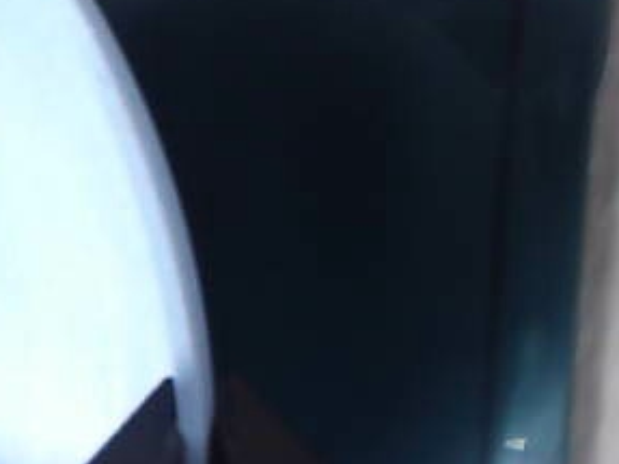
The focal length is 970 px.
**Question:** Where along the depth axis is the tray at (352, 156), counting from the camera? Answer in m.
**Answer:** 0.189 m.

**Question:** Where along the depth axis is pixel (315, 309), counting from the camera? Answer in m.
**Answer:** 0.193 m.

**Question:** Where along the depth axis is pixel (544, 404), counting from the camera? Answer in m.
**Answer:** 0.174 m.

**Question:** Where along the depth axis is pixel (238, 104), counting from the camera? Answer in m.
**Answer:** 0.199 m.

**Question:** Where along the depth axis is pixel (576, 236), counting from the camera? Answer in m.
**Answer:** 0.171 m.

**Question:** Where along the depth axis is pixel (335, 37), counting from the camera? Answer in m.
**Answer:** 0.189 m.

